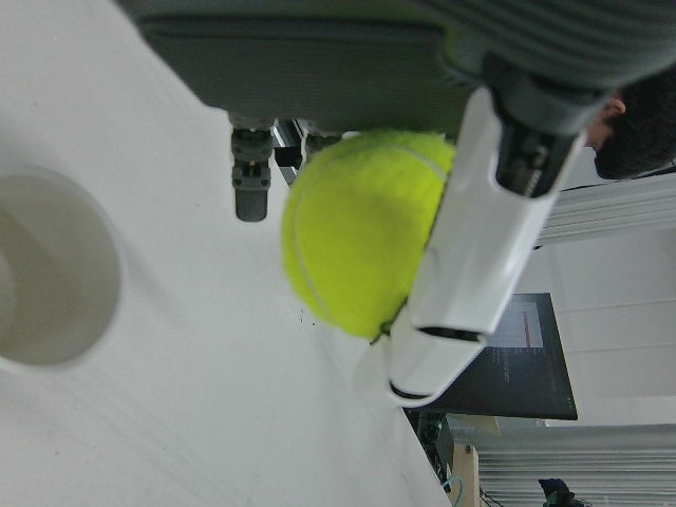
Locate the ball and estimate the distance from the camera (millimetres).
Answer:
(364,227), 116 millimeters
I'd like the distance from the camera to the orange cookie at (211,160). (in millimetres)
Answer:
I can't tell, because I don't see any orange cookie.
